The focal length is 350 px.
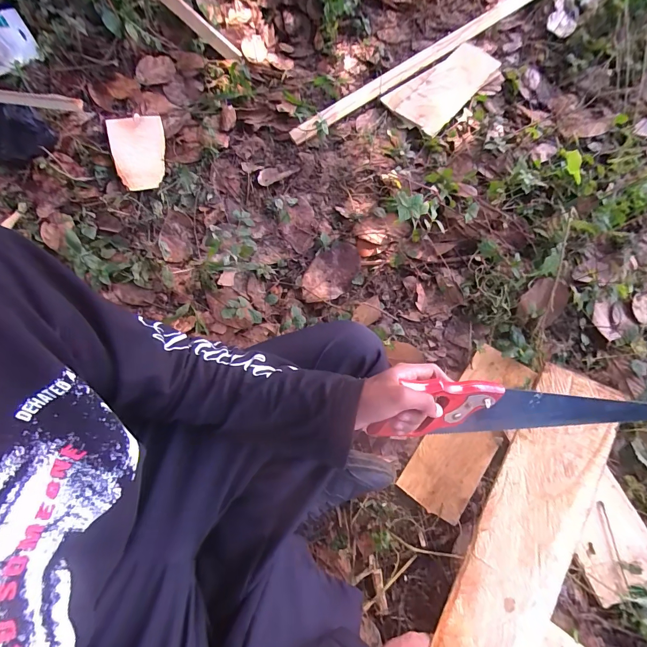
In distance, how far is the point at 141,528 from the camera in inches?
16.05

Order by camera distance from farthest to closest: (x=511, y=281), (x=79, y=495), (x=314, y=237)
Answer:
(x=314, y=237)
(x=511, y=281)
(x=79, y=495)

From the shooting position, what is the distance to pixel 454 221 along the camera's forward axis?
0.734 m

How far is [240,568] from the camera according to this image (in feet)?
1.495

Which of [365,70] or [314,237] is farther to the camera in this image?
[365,70]

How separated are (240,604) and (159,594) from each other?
0.105 m

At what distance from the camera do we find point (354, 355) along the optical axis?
1.451 ft

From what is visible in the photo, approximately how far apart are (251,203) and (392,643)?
0.807 meters

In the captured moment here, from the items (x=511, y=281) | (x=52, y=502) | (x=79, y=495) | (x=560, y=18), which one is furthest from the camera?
(x=560, y=18)

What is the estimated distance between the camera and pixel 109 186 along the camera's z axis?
779mm

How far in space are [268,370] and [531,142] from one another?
2.752 ft

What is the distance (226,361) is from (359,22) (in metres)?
1.045

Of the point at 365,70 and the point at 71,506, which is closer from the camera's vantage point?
the point at 71,506

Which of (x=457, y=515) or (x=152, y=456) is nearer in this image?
(x=152, y=456)

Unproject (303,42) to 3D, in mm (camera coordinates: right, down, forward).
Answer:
(-53, -766, 962)

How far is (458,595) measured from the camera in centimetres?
48.8

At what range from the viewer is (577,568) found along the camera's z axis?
1.734 ft

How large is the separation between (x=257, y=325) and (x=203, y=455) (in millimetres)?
310

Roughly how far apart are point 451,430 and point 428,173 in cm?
60.8

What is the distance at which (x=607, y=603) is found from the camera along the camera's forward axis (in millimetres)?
515

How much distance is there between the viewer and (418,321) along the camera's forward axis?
70.2cm

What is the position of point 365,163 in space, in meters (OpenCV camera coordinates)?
(0.100, -0.383, 0.843)

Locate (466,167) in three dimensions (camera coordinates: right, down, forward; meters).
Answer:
(0.330, -0.359, 0.813)
